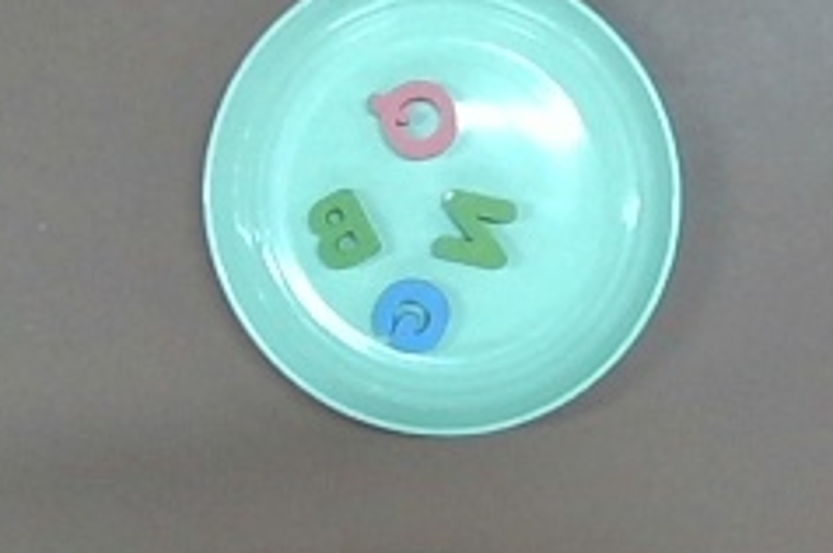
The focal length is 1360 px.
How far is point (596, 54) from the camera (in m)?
0.56
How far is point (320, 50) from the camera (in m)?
0.57
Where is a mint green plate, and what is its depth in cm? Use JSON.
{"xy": [442, 166], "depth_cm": 58.2}
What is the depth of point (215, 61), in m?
0.58
